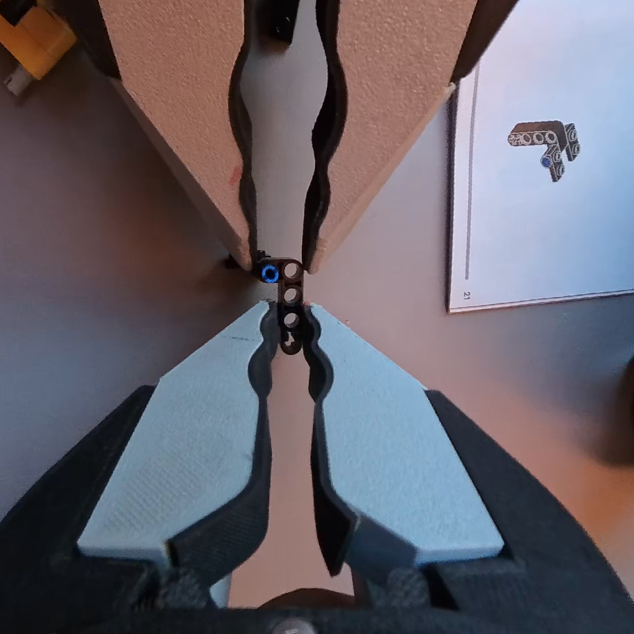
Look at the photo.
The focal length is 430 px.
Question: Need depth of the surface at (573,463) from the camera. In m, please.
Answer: Approximately 0.201 m.

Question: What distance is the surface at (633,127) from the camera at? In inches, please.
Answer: Looks like 6.7 in.

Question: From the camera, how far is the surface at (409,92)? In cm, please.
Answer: Estimated at 9.1 cm.

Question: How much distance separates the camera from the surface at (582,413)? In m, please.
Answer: Depth: 0.196 m.

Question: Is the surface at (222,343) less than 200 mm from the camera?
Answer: yes

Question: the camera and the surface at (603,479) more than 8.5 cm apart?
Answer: yes

